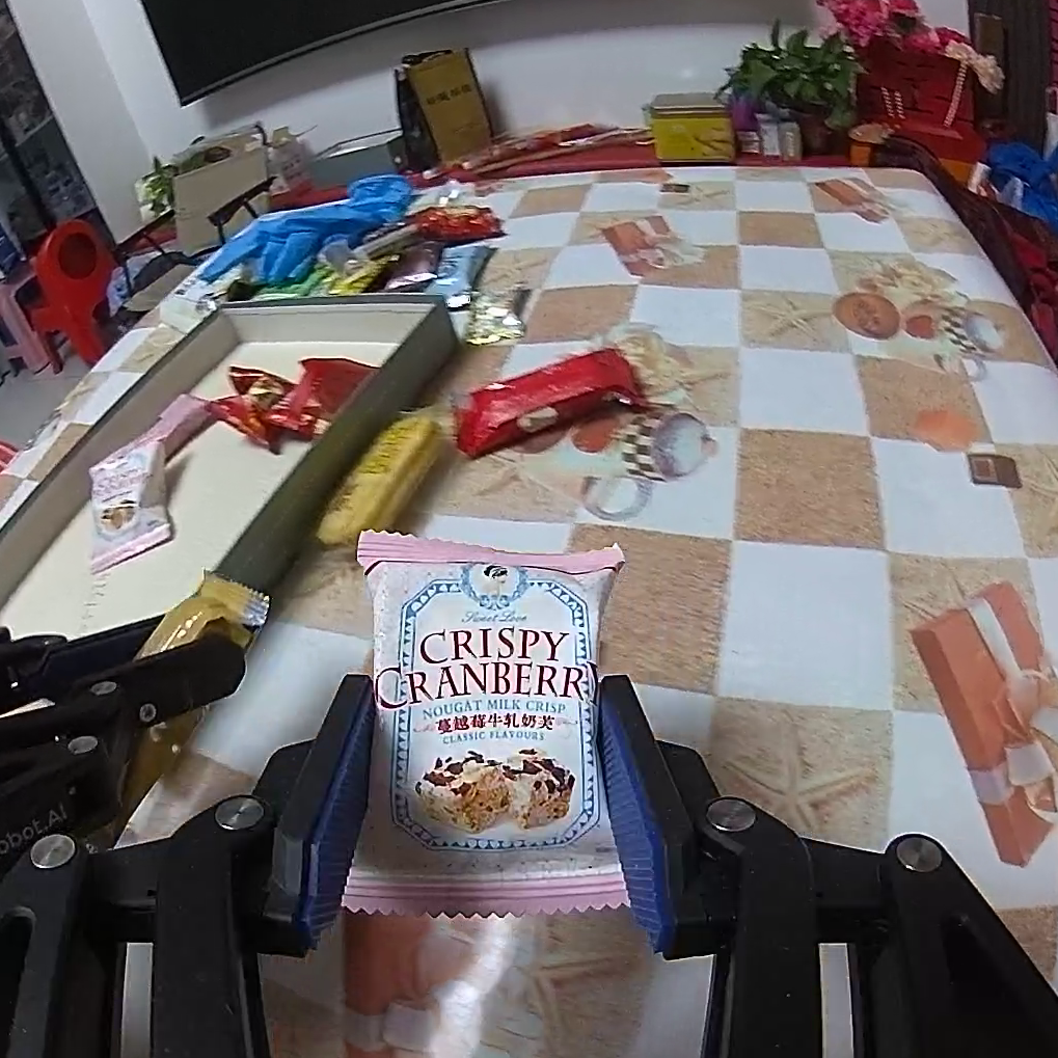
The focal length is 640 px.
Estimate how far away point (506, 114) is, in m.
1.48
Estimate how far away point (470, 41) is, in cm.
133.9
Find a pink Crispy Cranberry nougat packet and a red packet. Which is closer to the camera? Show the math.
Pink Crispy Cranberry nougat packet: at (488, 799), depth ≈ 10.2 cm
Red packet: at (551, 397), depth ≈ 28.5 cm
Compare the depths: 10.2 < 28.5
Answer: pink Crispy Cranberry nougat packet
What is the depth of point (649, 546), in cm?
23.8
